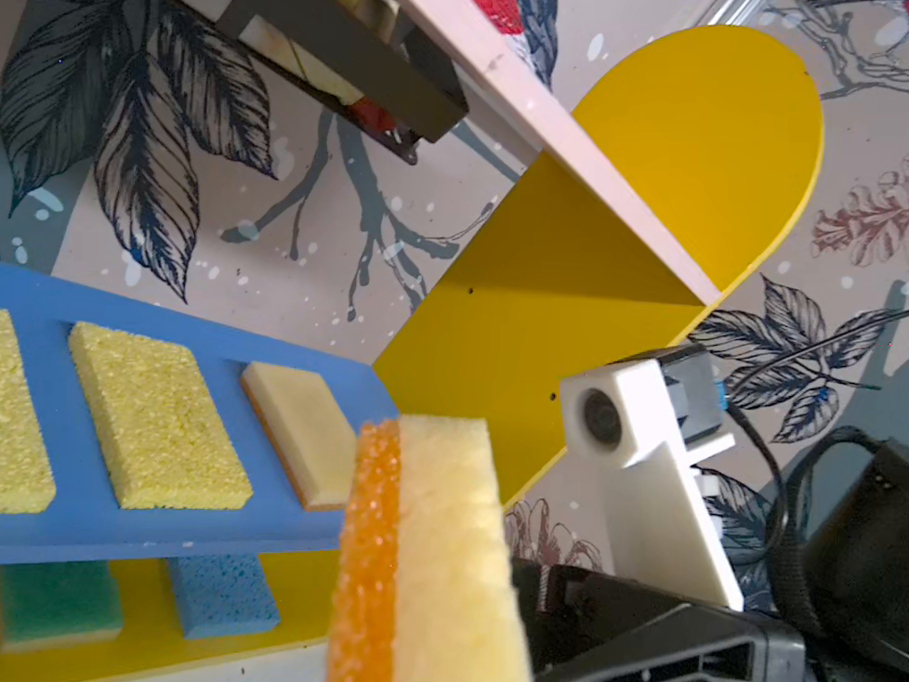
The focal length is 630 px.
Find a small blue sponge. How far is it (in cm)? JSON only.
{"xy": [218, 584], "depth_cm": 48.1}
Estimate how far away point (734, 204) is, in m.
0.433
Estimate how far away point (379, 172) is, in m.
0.718
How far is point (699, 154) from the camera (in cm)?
45.3
